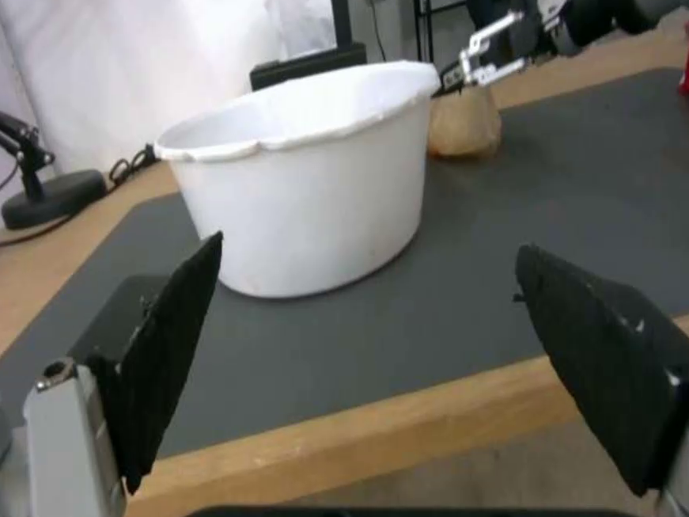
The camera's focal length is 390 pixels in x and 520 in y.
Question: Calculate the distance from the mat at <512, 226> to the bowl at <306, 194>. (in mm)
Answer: 166 mm

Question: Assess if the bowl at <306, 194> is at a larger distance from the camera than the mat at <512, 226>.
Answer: Nope

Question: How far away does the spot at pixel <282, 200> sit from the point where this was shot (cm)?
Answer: 23.3 cm

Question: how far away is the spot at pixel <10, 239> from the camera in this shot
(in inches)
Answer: 21.0 in

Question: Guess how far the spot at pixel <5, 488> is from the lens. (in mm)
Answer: 70 mm

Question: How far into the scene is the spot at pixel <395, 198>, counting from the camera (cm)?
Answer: 25.9 cm

